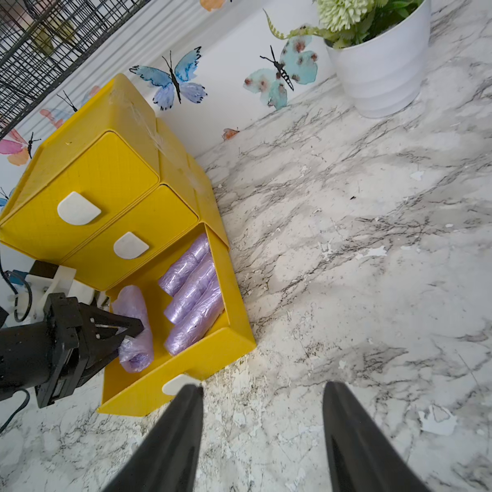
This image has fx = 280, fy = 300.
**Compared with the jaws, is the chest seen at 98,169 on the left or the right?**
left

**Say whether the pulled-out bottom drawer seen at 212,354 is left of the gripper.**
yes

**The chest seen at 98,169 is how far from the camera (m)?**
0.297 m

**In the gripper's own coordinates, how far up or down is the chest seen at 98,169 from its approach axis (m)?**
up: 0.023 m

**Is the gripper going to be short of the pulled-out bottom drawer seen at 212,354 even after moving 0.3 m in the direction it points?**
no

